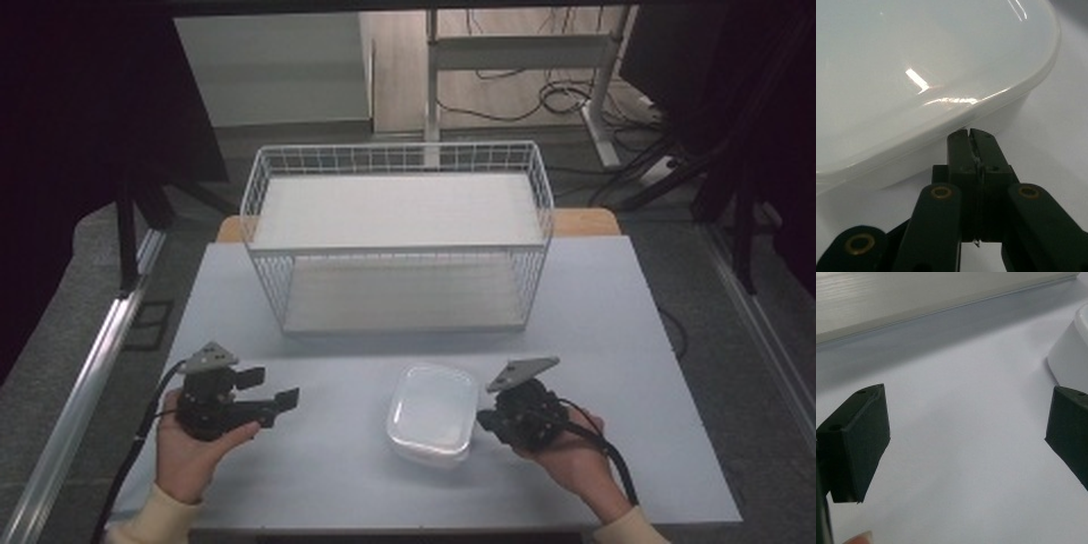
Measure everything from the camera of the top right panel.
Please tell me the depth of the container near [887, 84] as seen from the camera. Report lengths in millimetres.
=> About 163 mm.
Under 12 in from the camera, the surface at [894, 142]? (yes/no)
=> Yes.
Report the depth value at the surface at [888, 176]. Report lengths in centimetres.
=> Approximately 14.7 cm.
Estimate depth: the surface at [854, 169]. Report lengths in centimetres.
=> 14.3 cm.
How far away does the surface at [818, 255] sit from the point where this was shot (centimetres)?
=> Depth: 13.8 cm.
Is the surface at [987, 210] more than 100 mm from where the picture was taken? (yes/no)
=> No.
